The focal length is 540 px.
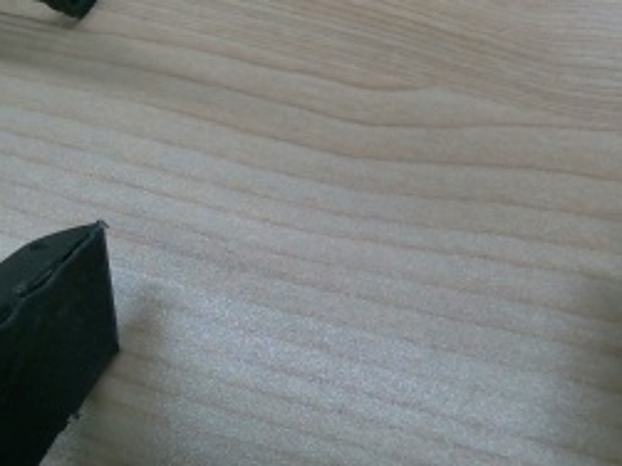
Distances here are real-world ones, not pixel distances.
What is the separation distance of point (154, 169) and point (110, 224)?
0.01m

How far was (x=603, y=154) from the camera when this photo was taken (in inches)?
4.38

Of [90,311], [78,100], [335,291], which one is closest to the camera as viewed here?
[90,311]

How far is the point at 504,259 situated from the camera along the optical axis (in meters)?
0.10

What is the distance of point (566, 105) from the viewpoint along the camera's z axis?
11.7 cm

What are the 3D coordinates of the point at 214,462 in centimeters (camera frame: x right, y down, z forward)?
(-1.6, 3.7, 9.0)

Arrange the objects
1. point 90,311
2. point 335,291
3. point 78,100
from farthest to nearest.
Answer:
1. point 78,100
2. point 335,291
3. point 90,311

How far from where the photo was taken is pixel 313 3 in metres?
0.13

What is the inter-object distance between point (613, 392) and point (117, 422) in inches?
3.33

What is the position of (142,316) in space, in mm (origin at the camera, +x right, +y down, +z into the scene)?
(-31, 15, 101)

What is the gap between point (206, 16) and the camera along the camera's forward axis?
0.429ft

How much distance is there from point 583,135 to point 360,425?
0.08 metres

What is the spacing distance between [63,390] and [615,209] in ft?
0.34

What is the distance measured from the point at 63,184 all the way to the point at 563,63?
0.375 ft

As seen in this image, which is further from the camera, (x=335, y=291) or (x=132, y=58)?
(x=132, y=58)

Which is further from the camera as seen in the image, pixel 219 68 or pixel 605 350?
pixel 219 68

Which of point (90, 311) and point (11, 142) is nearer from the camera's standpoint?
point (90, 311)

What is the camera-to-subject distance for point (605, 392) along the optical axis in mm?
92

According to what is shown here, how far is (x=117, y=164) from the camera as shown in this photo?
0.11 metres

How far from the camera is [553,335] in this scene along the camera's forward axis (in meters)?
0.10

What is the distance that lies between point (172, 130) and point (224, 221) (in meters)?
0.03

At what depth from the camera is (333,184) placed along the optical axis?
110 mm

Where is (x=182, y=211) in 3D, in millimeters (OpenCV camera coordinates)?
(-26, -4, 109)
